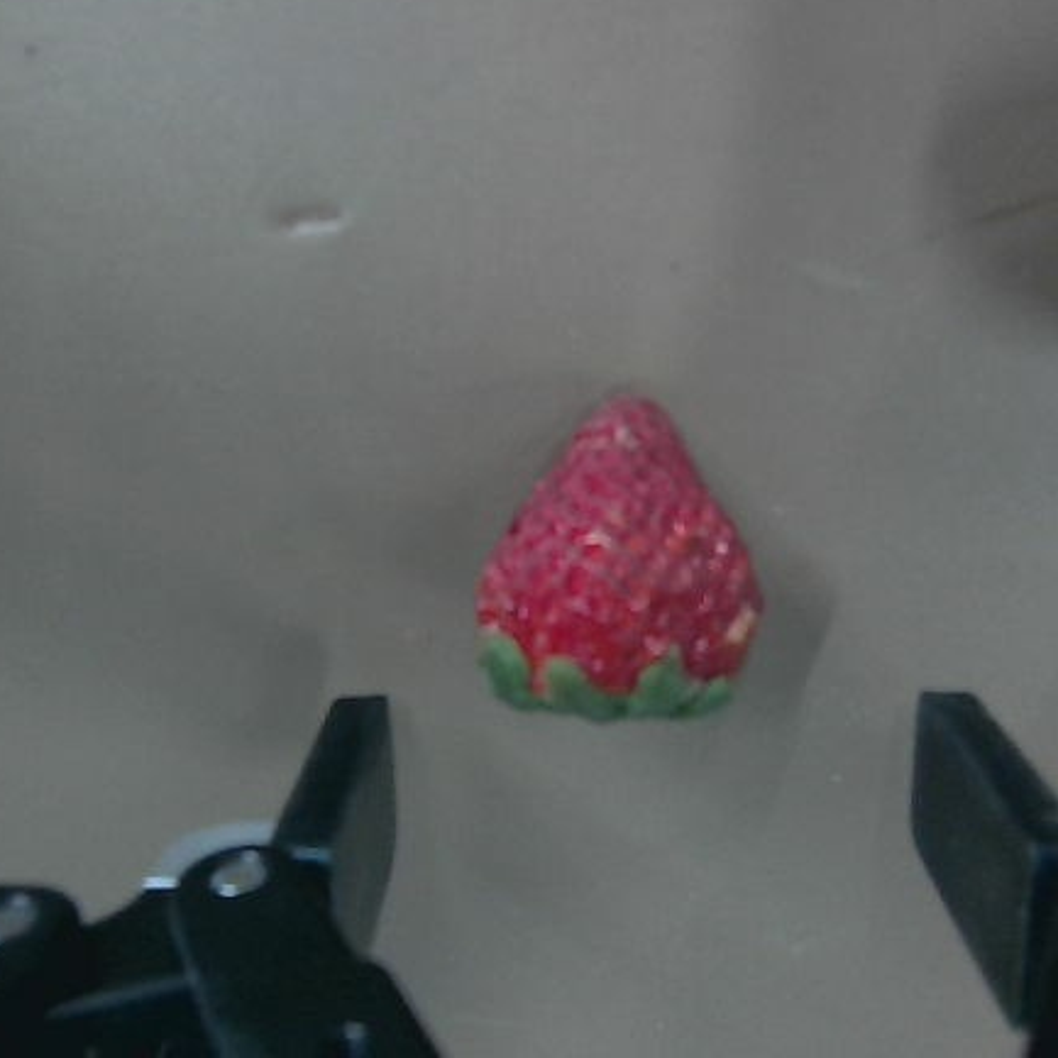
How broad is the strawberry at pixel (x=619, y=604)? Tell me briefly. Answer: I'd estimate 29 millimeters.
